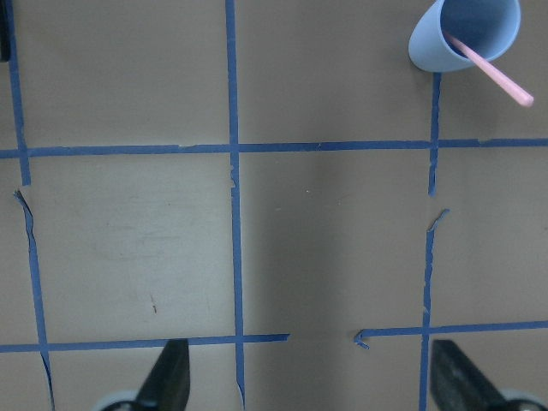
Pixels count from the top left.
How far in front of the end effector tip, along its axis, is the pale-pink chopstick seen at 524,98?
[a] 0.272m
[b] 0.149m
[b]
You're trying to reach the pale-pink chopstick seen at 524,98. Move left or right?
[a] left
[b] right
[b]
